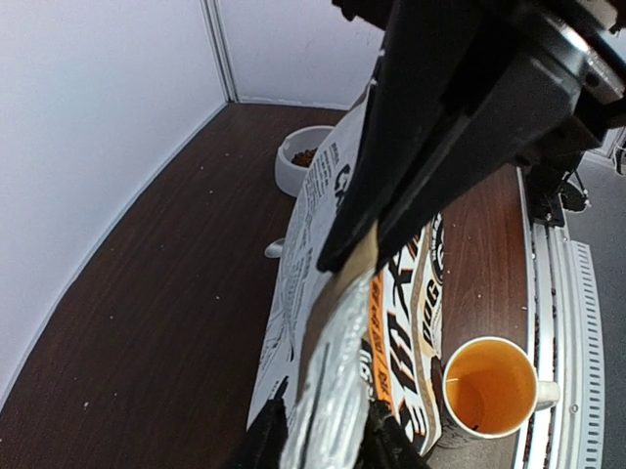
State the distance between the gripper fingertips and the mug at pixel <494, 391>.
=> 0.281 meters
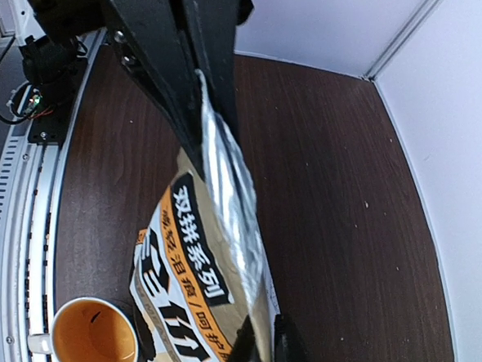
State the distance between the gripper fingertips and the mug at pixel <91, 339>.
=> 0.315 meters
